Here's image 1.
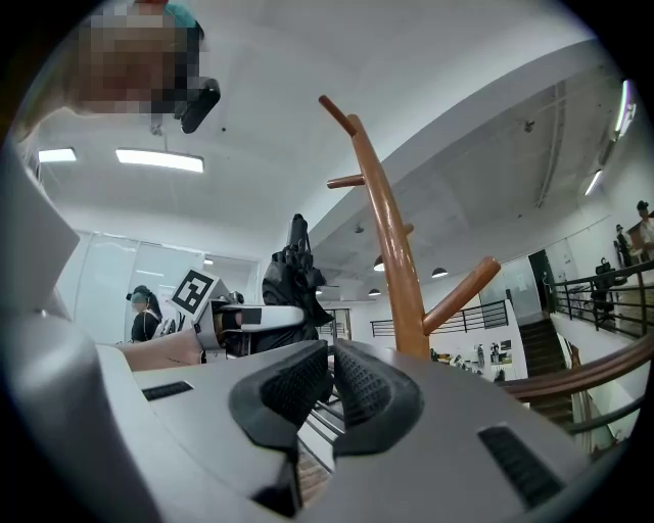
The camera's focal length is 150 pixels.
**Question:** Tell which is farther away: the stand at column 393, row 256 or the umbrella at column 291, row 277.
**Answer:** The umbrella

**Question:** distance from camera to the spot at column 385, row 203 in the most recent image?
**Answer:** 18.3 centimeters

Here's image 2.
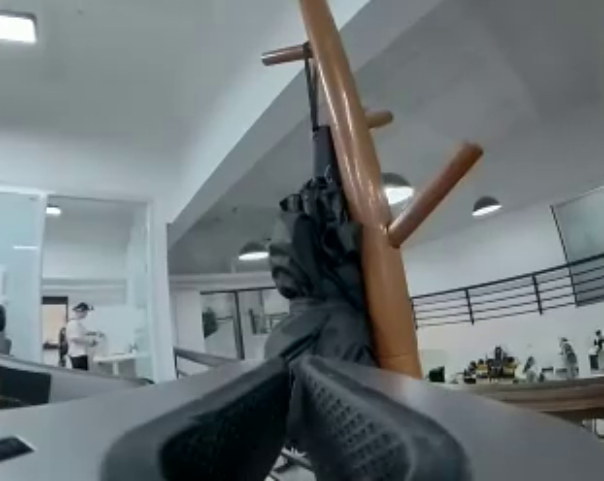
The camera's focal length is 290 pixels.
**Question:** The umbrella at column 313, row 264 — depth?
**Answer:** 22.7 centimeters

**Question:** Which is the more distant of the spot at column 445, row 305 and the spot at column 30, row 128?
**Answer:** The spot at column 445, row 305

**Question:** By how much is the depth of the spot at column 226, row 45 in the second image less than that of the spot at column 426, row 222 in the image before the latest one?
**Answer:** 150.5 centimeters

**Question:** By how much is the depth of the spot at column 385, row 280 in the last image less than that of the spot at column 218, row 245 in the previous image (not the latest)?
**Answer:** 232.5 centimeters

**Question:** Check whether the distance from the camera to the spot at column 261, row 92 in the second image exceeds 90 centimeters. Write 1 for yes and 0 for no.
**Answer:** 1

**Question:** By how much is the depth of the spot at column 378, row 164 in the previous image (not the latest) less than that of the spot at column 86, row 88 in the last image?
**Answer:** 225.7 centimeters

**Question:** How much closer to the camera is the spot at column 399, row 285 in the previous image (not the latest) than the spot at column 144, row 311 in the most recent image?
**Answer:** 264.1 centimeters

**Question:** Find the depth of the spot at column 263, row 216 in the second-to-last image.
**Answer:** 314.7 centimeters

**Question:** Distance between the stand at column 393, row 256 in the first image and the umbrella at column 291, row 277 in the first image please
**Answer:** 12.9 centimeters

